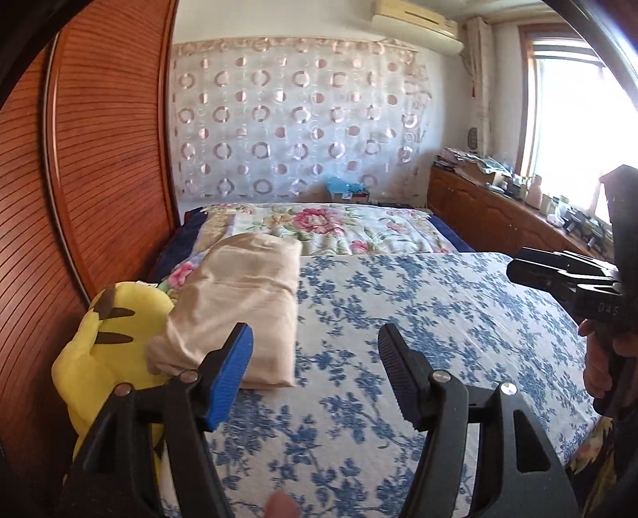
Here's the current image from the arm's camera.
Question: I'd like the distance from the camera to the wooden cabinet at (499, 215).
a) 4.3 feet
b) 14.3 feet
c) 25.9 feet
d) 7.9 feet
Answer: a) 4.3 feet

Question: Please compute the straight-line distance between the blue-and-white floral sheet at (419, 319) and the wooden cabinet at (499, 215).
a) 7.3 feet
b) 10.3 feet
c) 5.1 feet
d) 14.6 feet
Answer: c) 5.1 feet

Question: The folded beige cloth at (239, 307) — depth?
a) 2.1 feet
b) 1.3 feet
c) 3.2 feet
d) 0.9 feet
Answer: d) 0.9 feet

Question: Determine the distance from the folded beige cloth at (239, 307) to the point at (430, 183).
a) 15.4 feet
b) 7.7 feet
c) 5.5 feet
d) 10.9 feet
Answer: b) 7.7 feet

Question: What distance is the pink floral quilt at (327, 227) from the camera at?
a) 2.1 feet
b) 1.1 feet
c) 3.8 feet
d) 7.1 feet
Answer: c) 3.8 feet

